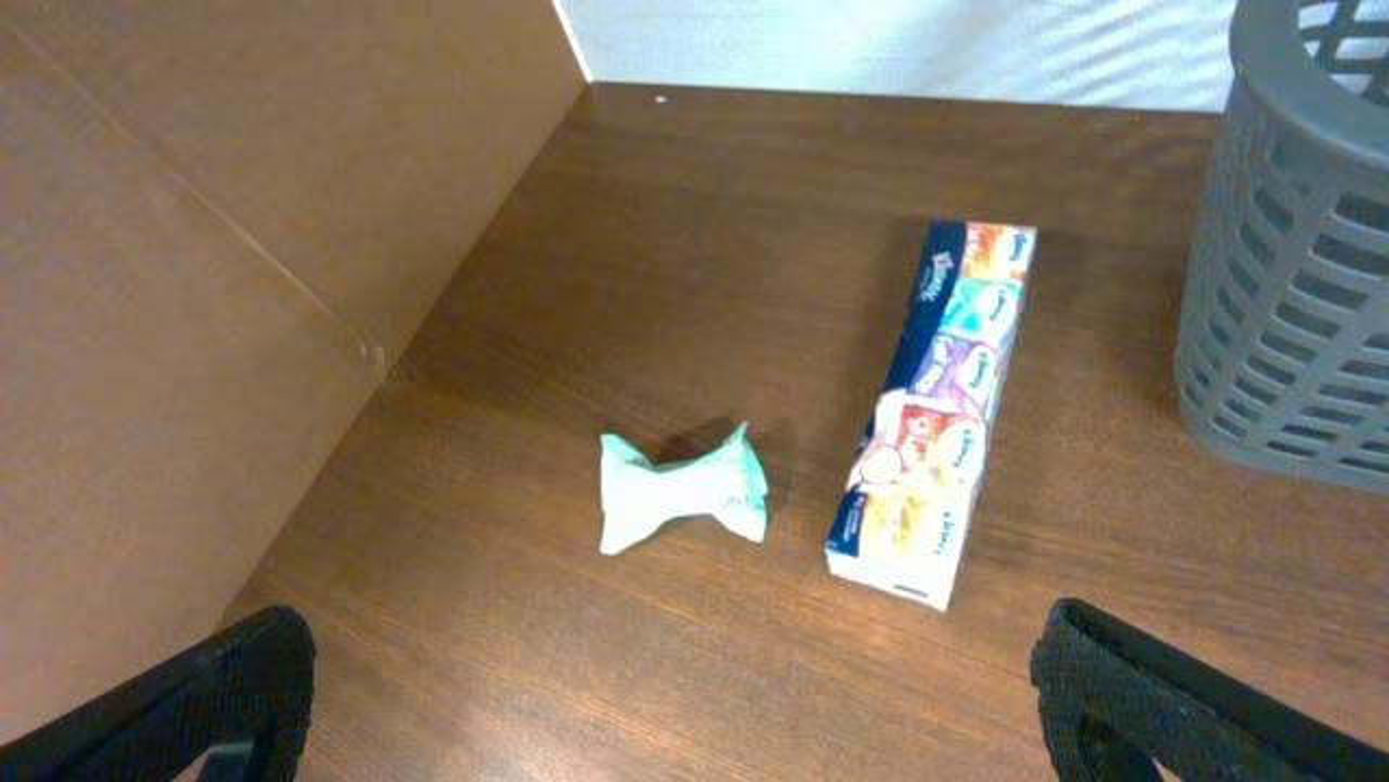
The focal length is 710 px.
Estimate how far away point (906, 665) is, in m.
0.42
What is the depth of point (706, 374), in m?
0.57
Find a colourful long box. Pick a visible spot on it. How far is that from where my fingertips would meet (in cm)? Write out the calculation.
Where the fingertips would meet: pixel (689, 643), depth ≈ 9.5 cm
Colourful long box: pixel (895, 546), depth ≈ 40.3 cm
Forward = object depth − fingertip depth = 40.3 − 9.5 = 30.8 cm
Right of the fingertips ≈ 11.4 cm
Down from the fingertips ≈ 5.4 cm
Total distance = √(forward² + right² + down²) = √(30.8² + 11.4² + 5.4²) = 33.3 cm
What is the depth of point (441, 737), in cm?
47.5
